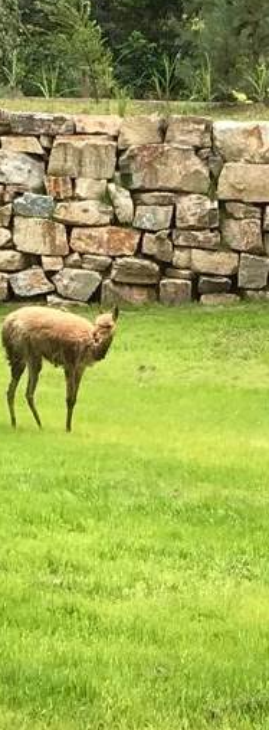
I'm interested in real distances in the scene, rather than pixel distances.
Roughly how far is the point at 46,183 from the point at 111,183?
3.08ft

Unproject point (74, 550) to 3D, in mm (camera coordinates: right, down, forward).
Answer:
(-297, 912, 6090)

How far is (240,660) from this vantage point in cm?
456

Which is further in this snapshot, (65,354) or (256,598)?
(65,354)

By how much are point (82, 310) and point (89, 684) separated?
1348 centimetres

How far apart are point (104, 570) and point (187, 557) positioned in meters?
0.52

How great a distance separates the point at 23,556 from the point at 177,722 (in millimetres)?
2136

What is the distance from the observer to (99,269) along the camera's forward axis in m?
18.1

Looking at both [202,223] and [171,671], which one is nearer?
[171,671]

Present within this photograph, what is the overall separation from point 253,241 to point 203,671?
45.6 feet

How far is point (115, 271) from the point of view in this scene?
18.1m

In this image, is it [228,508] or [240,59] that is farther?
[240,59]

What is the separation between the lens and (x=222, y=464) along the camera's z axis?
8468 mm

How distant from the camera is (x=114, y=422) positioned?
10427mm

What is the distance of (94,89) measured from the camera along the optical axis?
21486mm

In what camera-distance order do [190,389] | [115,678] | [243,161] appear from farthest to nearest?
1. [243,161]
2. [190,389]
3. [115,678]

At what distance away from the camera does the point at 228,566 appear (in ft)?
19.5

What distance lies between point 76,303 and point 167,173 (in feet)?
7.45

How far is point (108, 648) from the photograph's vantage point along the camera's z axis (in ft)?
15.2

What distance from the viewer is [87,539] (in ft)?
20.9

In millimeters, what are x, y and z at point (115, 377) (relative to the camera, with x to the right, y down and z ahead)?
(-194, 135, 12906)

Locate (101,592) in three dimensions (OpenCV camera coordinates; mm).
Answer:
(-146, 1002, 5457)

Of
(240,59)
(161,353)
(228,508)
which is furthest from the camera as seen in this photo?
(240,59)
